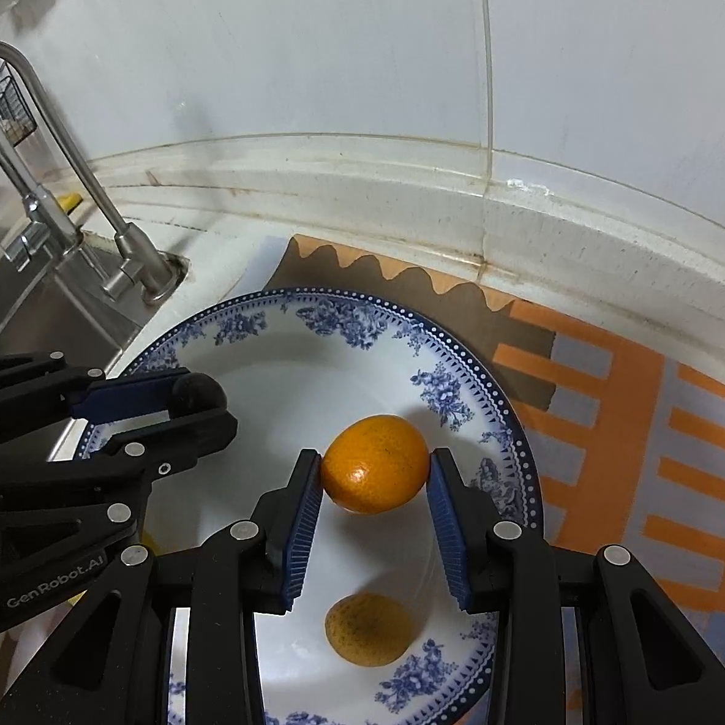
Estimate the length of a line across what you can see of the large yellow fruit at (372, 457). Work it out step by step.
Actual size ≈ 2.8 cm
Edge pixels: (360, 420), (389, 509)
Apparent size = √((389 - 360)² + (509 - 420)²) = 94 px
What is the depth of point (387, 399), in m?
0.15
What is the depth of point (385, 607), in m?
0.10
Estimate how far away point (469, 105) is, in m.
0.14
